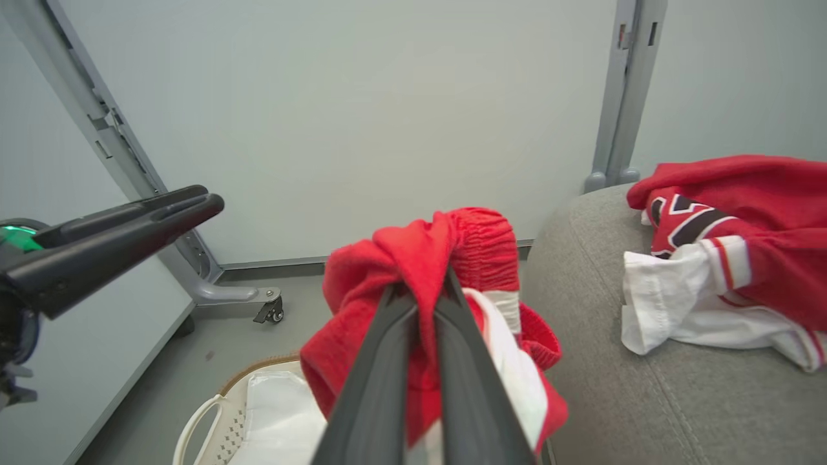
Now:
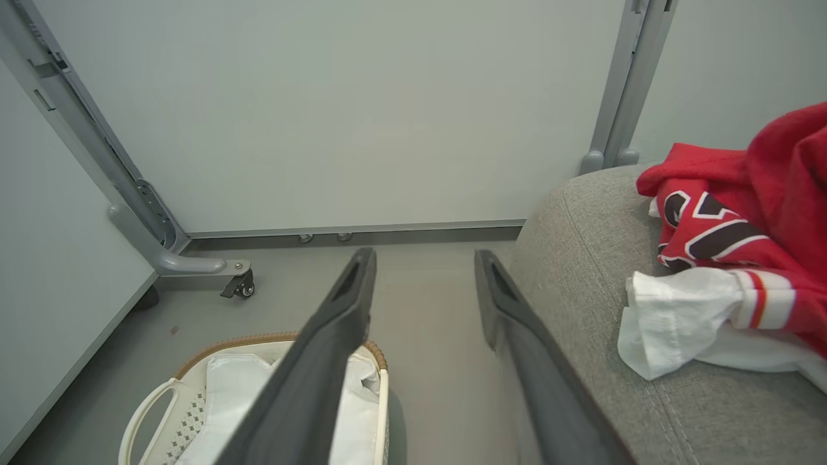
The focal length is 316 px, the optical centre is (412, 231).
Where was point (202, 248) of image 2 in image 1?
[234, 278]
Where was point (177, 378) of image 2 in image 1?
[221, 395]
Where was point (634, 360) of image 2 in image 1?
[632, 342]
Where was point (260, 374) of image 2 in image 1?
[295, 390]
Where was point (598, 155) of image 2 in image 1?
[600, 176]
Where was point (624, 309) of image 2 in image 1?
[623, 307]
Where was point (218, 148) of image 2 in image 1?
[252, 185]
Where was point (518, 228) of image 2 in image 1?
[527, 248]
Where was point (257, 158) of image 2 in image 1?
[286, 193]
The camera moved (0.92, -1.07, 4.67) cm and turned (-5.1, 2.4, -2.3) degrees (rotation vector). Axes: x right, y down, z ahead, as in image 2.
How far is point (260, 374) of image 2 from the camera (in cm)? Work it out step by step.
In image 1: (295, 390)
Lens distortion: small
Without the rotation = (295, 390) rotated by (5.1, -2.4, 2.3) degrees = (279, 354)
Parallax in y = 354 − 374 = -20 px
Pixels from centre = 354 − 231 = 123 px
Depth = (focal length × move down − pixels from centre × move ahead) / parallax = (316 × (-1.07) − 123 × 4.67) / (-20) = (-338.12 − 574.41) / (-20) = -912.53 / (-20) = 45.6 cm
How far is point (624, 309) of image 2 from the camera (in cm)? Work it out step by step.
In image 1: (623, 307)
Lens distortion: small
Without the rotation = (623, 307) rotated by (5.1, -2.4, 2.3) degrees = (598, 284)
Parallax in x = 598 − 624 = -26 px
Pixels from centre = 598 − 412 = 186 px
Depth = (focal length × move right − pixels from centre × move ahead) / parallax = (316 × 0.92 − 186 × 4.67) / (-26) = (290.72 − 868.62) / (-26) = -577.9 / (-26) = 22.2 cm
